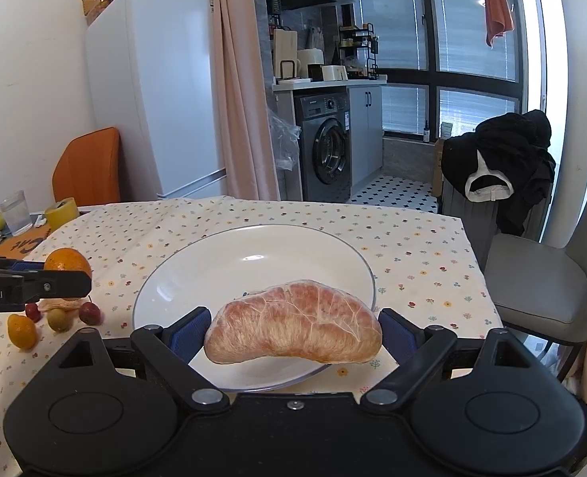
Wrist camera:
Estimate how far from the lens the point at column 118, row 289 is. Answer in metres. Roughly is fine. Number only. 0.31
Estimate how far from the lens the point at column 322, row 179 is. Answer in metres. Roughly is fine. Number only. 1.84
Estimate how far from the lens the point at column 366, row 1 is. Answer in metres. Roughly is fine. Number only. 2.07
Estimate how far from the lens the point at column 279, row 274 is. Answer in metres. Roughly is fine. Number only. 0.30
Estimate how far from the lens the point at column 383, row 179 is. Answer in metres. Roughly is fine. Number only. 2.54
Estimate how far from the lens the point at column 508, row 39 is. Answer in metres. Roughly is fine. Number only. 1.47
